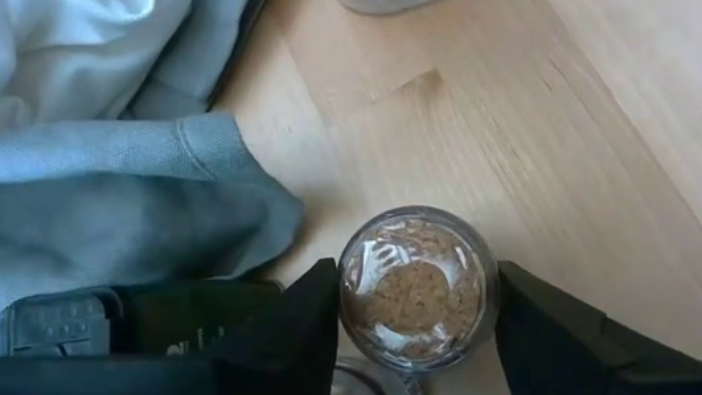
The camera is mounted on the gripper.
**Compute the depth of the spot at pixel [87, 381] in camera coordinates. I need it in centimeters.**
I'd estimate 3.7 cm.

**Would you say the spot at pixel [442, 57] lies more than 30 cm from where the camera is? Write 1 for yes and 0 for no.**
0

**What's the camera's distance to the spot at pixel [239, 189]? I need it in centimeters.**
13.2 cm, roughly.

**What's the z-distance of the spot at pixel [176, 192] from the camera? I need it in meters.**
It's about 0.130 m away.

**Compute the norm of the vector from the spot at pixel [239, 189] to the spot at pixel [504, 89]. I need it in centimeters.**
About 9.8 cm apart.

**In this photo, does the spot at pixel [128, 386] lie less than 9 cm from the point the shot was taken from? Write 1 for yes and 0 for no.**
1

